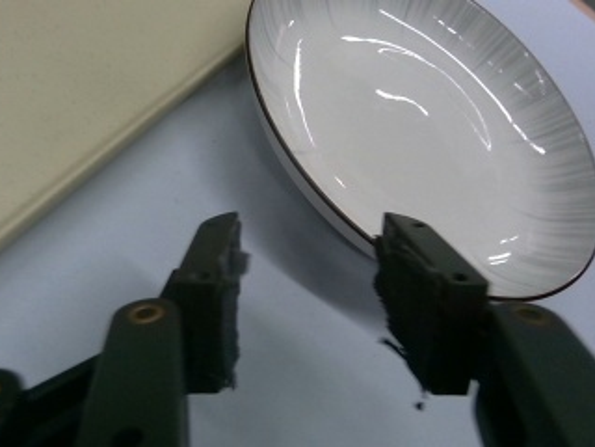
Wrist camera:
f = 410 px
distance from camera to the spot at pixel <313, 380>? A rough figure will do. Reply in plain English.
14 centimetres, roughly.
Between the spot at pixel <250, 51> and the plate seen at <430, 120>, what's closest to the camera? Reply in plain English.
I'd say the spot at pixel <250, 51>.
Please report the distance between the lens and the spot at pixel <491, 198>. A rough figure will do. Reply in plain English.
Around 21 centimetres.
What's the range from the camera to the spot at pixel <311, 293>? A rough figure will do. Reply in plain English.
It's about 15 centimetres away.
